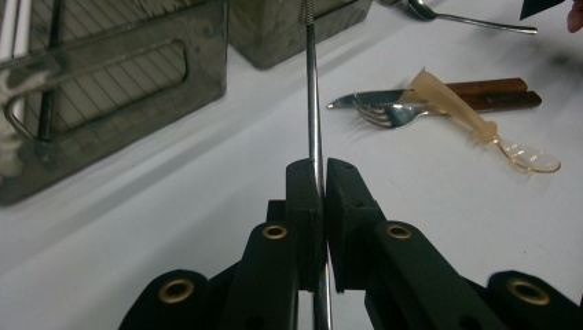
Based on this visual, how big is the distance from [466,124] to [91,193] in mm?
273

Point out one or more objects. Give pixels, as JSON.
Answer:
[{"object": "thin metal rod", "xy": [312, 103]}]

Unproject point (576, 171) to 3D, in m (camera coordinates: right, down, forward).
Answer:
(0.238, 0.005, 0.247)

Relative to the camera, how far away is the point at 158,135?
197 mm

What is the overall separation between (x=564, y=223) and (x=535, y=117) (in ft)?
0.357

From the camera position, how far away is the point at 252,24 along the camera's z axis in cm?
21.6

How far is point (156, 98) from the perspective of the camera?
0.175 m

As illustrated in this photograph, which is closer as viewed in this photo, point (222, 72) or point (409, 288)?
point (409, 288)

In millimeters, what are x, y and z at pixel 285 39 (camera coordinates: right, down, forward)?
(-5, -98, 232)

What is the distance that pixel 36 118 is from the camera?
0.589 ft

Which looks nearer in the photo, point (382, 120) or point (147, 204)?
point (147, 204)

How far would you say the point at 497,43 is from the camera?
33.4 centimetres

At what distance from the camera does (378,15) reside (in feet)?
1.056

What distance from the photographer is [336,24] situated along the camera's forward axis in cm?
27.3

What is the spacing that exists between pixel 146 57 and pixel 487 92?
292 mm

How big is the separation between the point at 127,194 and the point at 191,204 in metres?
0.037

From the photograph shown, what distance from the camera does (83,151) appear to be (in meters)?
0.165

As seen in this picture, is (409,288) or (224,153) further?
(224,153)
